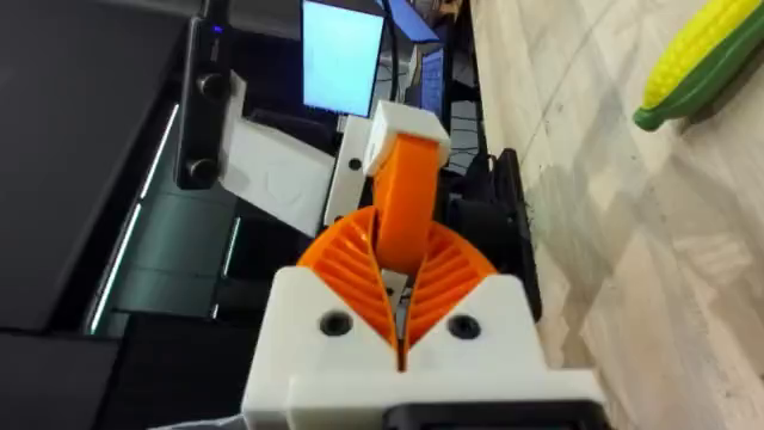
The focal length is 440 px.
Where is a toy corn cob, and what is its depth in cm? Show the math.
Pixel: (704, 60)
Edges: (672, 39), (726, 85)
Size in the image = sqrt((726 - 672)^2 + (85 - 39)^2) = 71 px
Actual size ≈ 3.4 cm
Distance from the camera = focal length * actual size / size in the image = 440 * 3.4 / 71 = 21.1 cm
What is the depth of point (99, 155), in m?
2.361
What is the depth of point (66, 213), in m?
2.186
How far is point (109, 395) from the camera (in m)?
1.628
